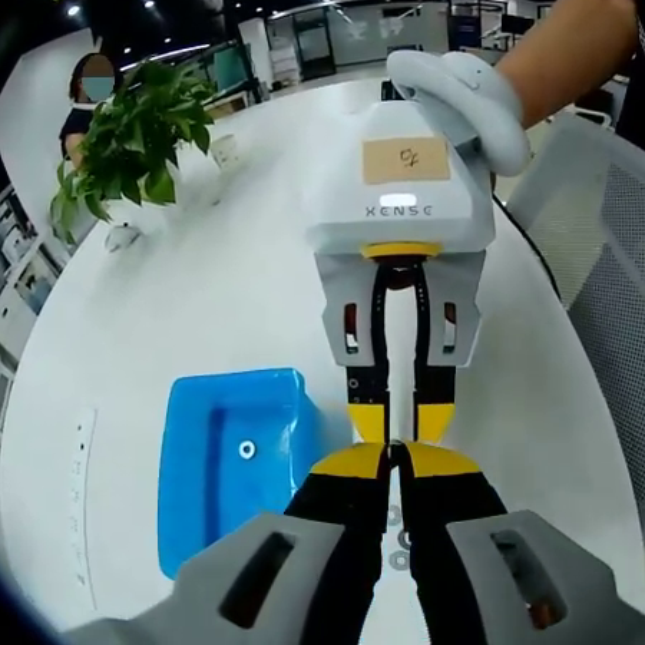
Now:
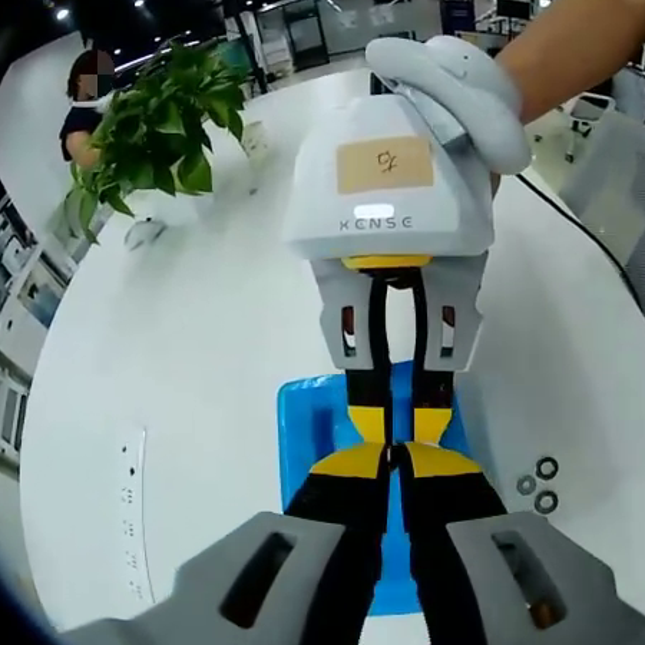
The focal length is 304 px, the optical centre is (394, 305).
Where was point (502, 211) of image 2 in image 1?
hidden
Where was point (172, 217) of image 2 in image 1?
[145, 224]
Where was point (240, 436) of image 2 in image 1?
[160, 427]
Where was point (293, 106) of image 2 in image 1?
[277, 118]
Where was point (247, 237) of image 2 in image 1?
[201, 247]
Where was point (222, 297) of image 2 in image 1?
[170, 302]
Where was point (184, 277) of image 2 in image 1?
[146, 282]
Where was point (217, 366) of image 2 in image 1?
[154, 364]
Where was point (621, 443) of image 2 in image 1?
[528, 492]
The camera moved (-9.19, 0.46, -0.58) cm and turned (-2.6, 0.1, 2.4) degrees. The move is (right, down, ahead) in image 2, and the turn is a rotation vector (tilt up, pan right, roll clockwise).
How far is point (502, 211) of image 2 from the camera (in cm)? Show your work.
Same point in image 1: hidden, so can't triangulate
Depth by eye ≈ 36.6 cm
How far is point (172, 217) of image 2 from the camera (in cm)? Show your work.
Same point in image 1: (145, 224)
Lens distortion: too large to triangulate
Depth by eye ≈ 46.7 cm
